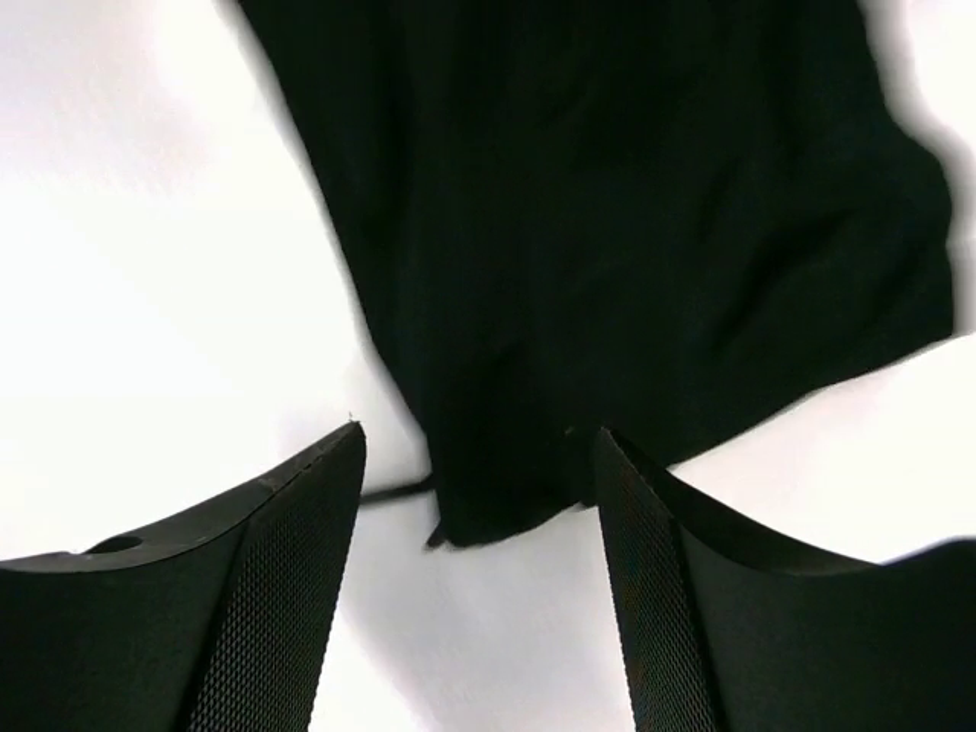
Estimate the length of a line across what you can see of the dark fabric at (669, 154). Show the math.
Actual size ≈ 23.5 cm
Edges: (352, 276), (878, 75)
Apparent size = √((878 - 352)² + (276 - 75)²) = 563 px
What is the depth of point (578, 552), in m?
0.253
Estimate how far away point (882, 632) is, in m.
0.041
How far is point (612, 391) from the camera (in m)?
0.227
